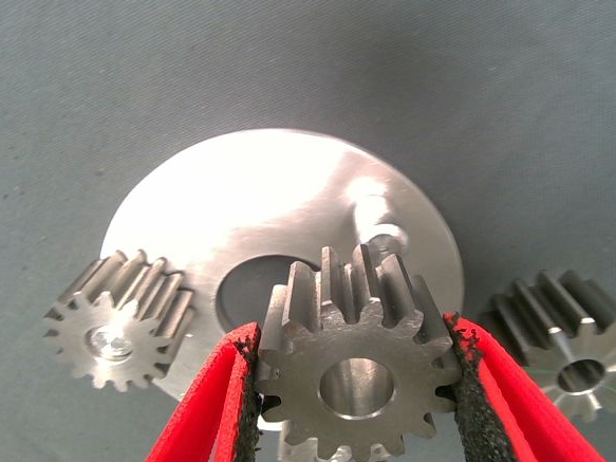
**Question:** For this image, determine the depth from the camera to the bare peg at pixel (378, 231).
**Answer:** 13.2 cm

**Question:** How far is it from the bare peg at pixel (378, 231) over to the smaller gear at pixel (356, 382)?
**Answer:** 5.6 cm

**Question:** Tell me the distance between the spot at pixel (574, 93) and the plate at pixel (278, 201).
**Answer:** 10.1 cm

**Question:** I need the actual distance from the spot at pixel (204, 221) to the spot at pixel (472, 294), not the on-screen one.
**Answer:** 10.7 cm

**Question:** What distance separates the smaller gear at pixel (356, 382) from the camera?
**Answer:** 8.7 cm

